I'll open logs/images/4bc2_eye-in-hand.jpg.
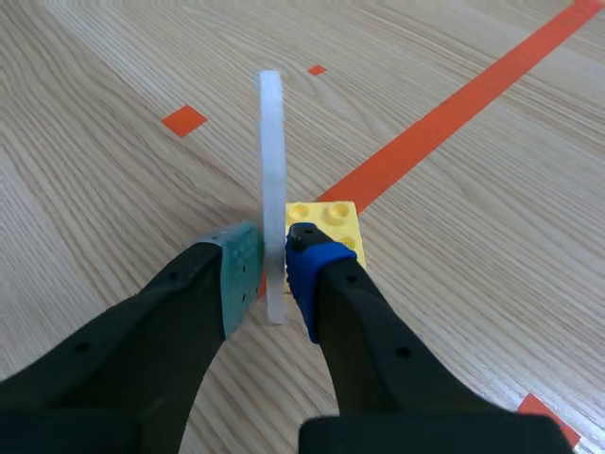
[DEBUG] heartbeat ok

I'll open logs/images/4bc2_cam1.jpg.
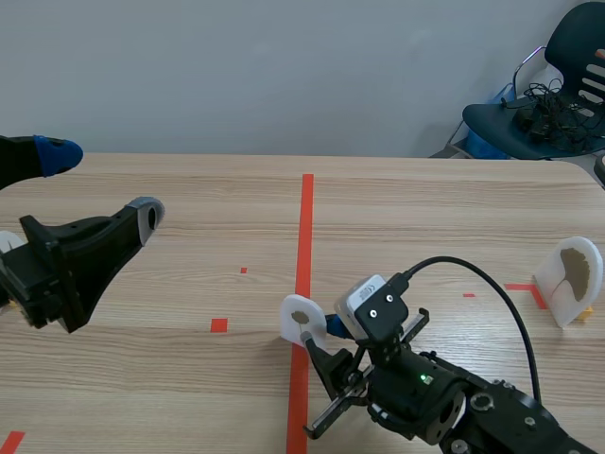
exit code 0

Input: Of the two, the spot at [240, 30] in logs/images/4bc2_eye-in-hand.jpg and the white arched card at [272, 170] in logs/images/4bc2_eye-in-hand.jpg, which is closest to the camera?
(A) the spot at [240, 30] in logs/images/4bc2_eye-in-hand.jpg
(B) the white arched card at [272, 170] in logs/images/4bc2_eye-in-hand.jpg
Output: B
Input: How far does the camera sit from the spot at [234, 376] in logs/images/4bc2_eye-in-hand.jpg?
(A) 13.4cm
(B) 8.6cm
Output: A
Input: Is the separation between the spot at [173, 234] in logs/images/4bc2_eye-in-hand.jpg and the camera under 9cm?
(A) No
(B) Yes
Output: A
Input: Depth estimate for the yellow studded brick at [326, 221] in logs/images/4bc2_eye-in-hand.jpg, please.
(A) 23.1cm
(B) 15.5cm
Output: B
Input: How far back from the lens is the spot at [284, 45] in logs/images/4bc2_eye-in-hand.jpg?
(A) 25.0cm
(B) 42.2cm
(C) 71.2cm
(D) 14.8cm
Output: A
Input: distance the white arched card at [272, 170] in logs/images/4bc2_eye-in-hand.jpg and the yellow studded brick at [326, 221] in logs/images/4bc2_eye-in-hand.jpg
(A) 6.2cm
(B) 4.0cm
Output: A
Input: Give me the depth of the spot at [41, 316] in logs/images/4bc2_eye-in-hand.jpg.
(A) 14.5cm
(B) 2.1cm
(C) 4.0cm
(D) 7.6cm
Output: A
